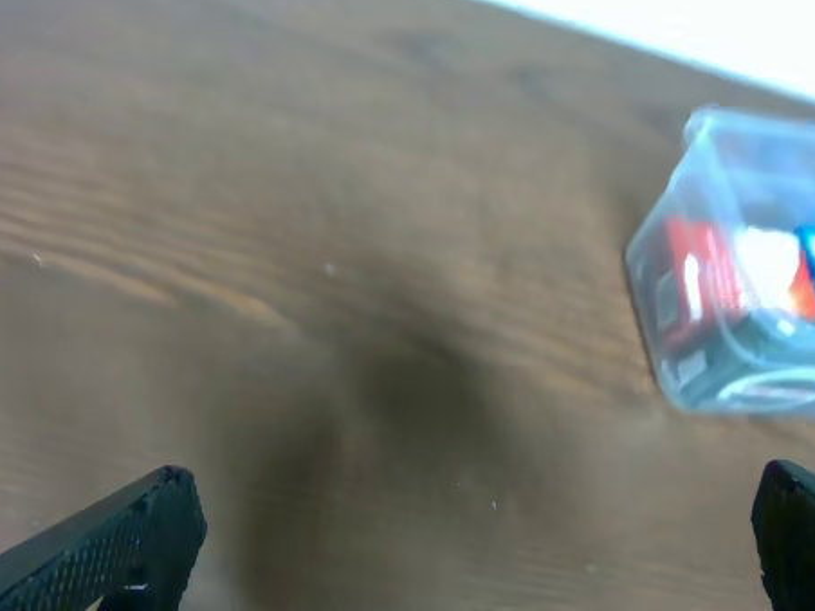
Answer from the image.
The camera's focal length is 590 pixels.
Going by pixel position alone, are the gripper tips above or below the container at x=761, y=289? In the camera image, the gripper tips are below the container at x=761, y=289.
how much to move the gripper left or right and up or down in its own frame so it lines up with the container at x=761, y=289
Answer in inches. Go 4.9in to the right and 1.3in down.
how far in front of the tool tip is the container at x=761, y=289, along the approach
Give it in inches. 5.7in from the fingertips.
